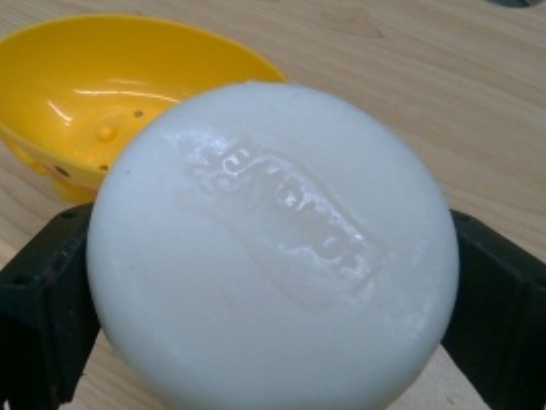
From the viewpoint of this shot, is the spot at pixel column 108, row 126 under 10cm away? nope
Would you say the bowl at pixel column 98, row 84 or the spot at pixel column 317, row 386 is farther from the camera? bowl at pixel column 98, row 84
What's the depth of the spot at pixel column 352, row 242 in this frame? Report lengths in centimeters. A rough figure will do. 7
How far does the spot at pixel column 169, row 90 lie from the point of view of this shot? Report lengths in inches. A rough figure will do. 7
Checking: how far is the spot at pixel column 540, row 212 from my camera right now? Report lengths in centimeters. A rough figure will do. 21
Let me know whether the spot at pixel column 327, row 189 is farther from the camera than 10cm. nope
